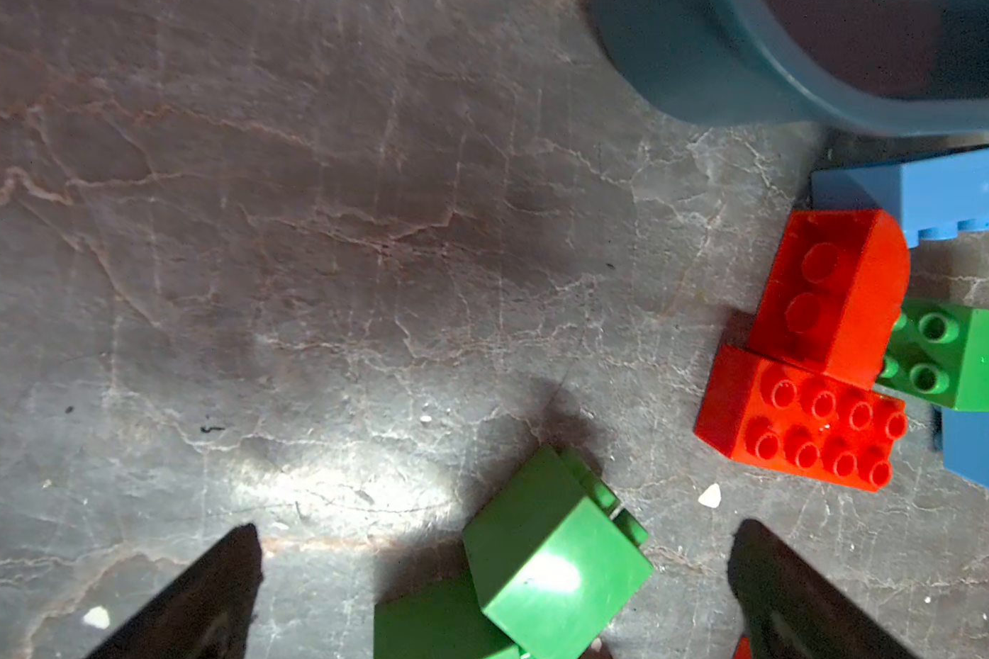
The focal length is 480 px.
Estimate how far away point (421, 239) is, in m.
0.139
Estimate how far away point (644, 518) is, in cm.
16.8
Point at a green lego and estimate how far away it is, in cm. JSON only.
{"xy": [559, 565], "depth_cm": 12.6}
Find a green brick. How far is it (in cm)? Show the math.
Pixel: (965, 358)
Endpoints: (959, 409), (972, 308)
Apparent span = √((972 - 959)² + (409 - 308)²) = 102 px
Real span ≈ 3.1 cm
Distance from the camera = focal length × real span / apparent span = 480 × 3.1 / 102 = 14.6 cm
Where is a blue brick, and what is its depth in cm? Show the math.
Pixel: (965, 190)
Endpoints: (934, 155), (946, 239)
Apparent span = √((946 - 934)² + (239 - 155)²) = 85 px
Real span ≈ 2.7 cm
Distance from the camera = focal length × real span / apparent span = 480 × 2.7 / 85 = 15.2 cm
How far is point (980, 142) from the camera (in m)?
0.184
